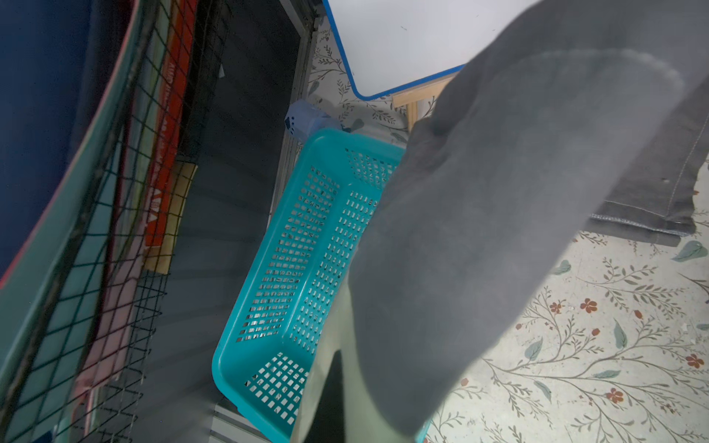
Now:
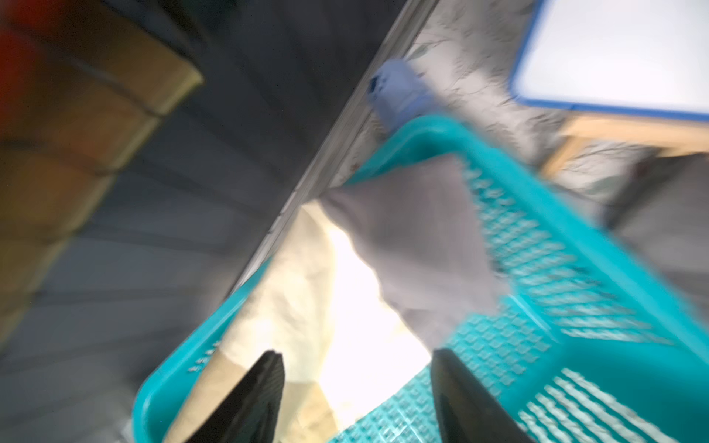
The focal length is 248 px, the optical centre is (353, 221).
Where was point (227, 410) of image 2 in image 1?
on the gripper
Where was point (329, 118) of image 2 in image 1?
[274, 154]
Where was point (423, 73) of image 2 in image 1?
[321, 99]
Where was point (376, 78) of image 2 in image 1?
[287, 118]
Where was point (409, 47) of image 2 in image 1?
[307, 87]
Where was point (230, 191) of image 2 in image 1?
[224, 228]
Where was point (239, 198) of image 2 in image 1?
[232, 231]
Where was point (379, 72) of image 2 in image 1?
[288, 114]
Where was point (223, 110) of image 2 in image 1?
[202, 179]
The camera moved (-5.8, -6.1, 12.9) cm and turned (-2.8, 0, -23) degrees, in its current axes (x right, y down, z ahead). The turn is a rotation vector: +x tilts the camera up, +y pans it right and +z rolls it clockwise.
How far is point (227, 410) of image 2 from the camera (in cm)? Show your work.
Same point in image 1: it moves with the camera, so can't triangulate
Depth by eye ≈ 6.5 cm
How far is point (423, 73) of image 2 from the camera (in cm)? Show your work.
Same point in image 1: (321, 99)
Lens distortion: small, but non-square pixels can throw off triangulation
Depth by eye ≈ 32.3 cm
